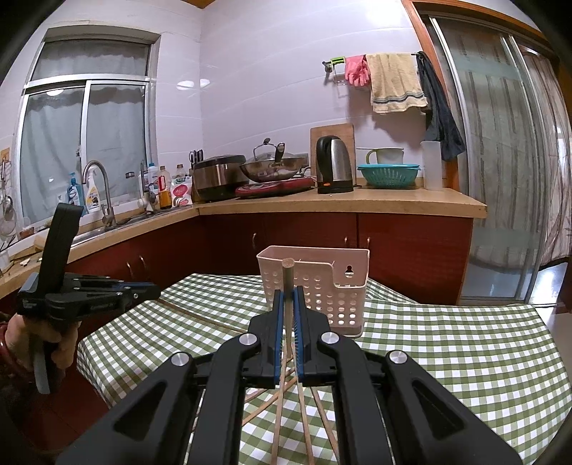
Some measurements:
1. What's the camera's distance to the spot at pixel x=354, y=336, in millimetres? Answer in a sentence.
In camera coordinates, the spot at pixel x=354, y=336 has a depth of 343 mm.
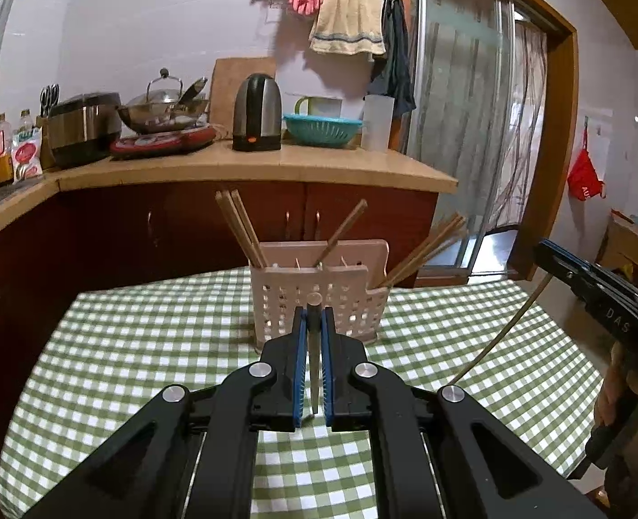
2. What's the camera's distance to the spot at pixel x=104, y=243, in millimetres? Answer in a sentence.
In camera coordinates, the spot at pixel x=104, y=243 has a depth of 620 mm.
